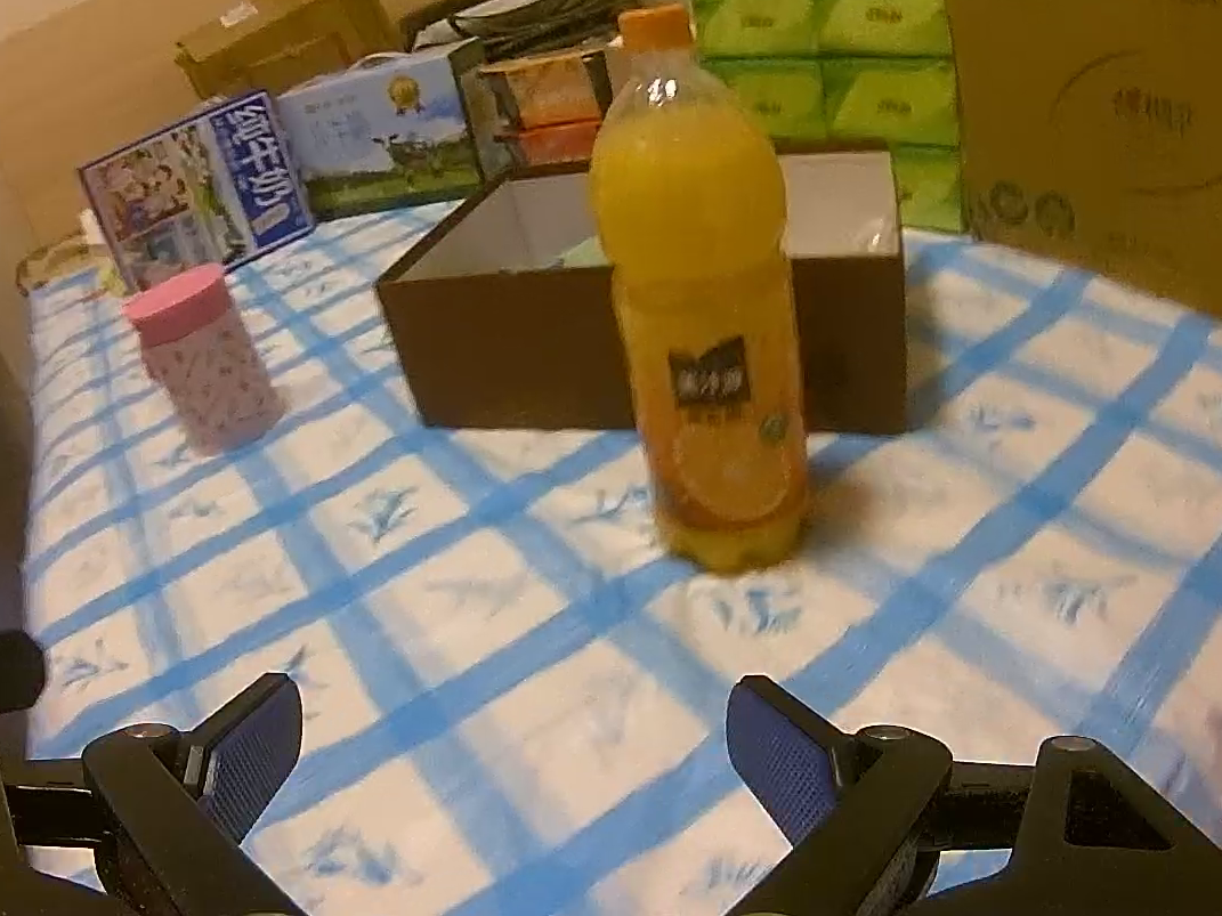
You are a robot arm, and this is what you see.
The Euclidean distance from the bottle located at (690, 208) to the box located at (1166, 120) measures 17 inches.
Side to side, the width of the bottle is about 3 inches.
